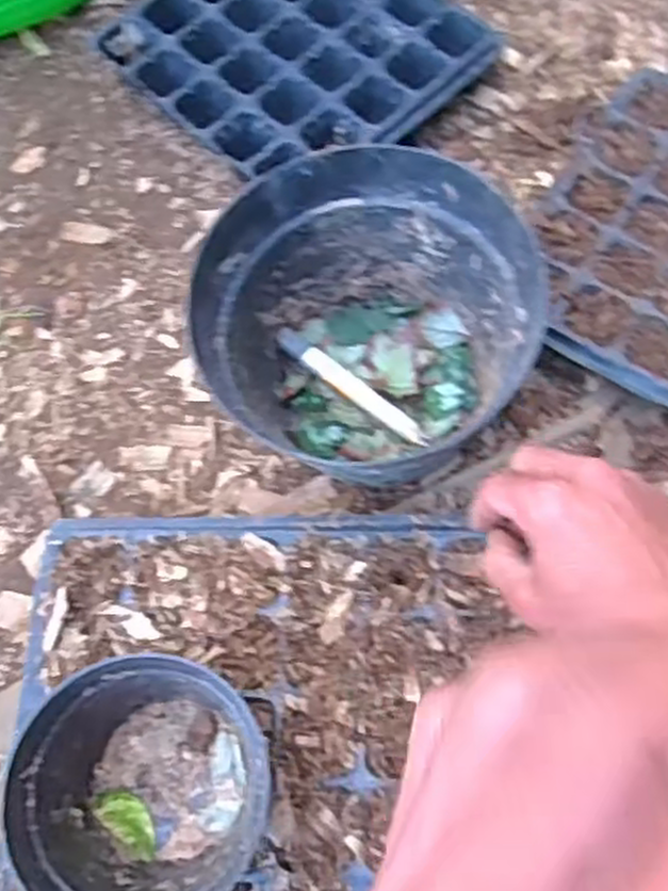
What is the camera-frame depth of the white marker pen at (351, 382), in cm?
62.4
